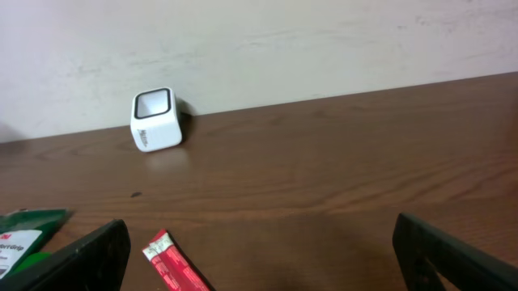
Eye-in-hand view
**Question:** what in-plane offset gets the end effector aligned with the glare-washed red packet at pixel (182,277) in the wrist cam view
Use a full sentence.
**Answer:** You point straight at the glare-washed red packet at pixel (182,277) after moving 7.3 centimetres left and 15.5 centimetres down.

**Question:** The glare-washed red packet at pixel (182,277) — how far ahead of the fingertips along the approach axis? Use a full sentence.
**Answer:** Along where the gripper points, the separation between its tips and the glare-washed red packet at pixel (182,277) is 10.7 centimetres.

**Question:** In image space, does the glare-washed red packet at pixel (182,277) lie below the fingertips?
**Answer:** Yes.

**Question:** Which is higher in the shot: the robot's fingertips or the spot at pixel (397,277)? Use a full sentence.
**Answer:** In the shot, the robot's fingertips appear higher than the spot at pixel (397,277).

